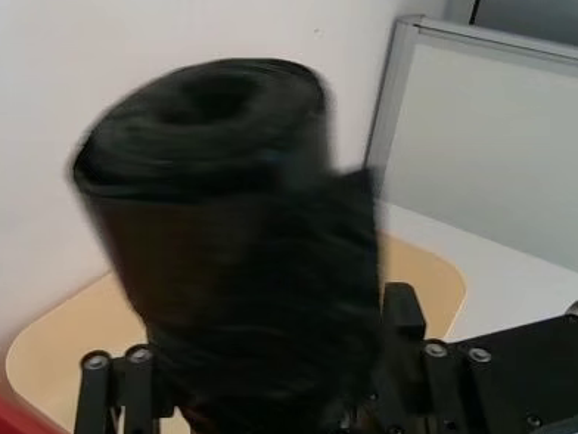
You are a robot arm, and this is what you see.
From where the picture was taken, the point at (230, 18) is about 0.50 m away.
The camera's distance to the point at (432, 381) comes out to 0.15 m.
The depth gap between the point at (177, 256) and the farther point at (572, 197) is 0.73 m.
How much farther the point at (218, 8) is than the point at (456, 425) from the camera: 0.34 m.
